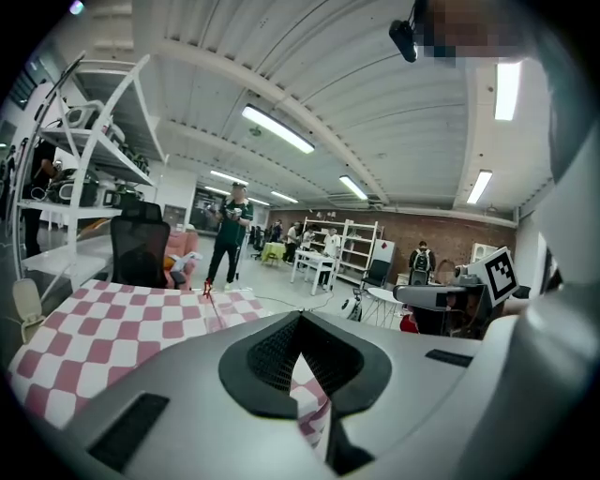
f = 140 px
Operator: What's the depth of the spot at (294, 277) in this frame?
Robot: Roughly 369 cm.
Operator: How much more distant from the viewpoint is the spot at (227, 172) than the spot at (350, 128)?
Robot: By about 284 cm.
Operator: Camera-to-spot at (209, 187) range?
Robot: It's about 502 cm away.
Operator: Give the depth of the spot at (364, 181) relative to the camera.
Robot: 337 cm from the camera.
